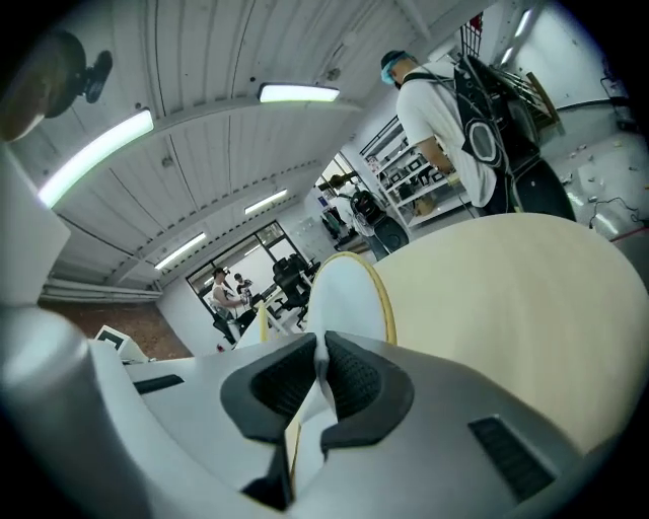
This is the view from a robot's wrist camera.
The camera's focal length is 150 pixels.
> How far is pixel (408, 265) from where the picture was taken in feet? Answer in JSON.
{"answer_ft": 2.0}
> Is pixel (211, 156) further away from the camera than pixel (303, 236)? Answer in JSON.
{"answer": false}
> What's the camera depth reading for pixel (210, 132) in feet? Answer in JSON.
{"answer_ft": 4.4}
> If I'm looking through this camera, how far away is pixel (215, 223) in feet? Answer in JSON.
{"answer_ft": 11.0}
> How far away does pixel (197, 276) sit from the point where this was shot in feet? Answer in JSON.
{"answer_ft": 12.6}
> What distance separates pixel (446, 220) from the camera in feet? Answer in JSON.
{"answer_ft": 7.6}
